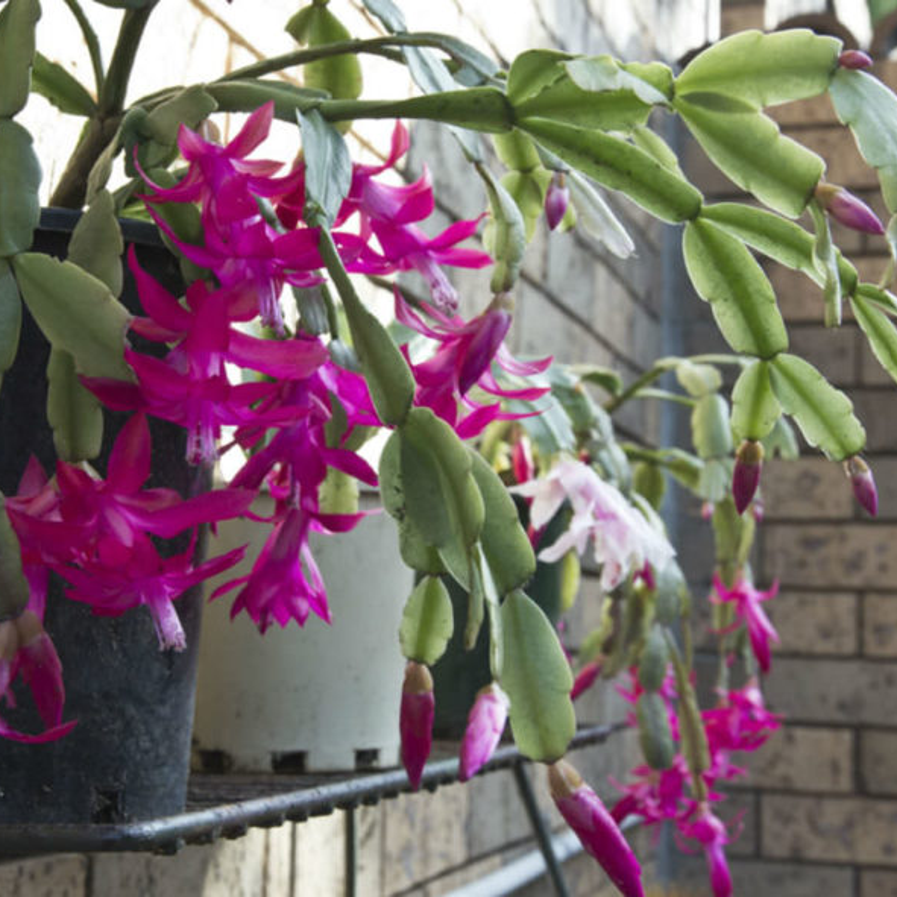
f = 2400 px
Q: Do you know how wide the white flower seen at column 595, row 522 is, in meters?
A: 0.037 meters
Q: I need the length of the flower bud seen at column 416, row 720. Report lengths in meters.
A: 0.031 meters
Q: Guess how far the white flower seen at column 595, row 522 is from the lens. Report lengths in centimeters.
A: 88.0 centimeters
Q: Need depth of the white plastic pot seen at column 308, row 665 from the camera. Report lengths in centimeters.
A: 80.1 centimeters
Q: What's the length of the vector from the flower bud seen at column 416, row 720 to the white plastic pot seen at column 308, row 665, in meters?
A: 0.226 meters
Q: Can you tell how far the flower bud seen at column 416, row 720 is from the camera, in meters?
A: 0.578 meters
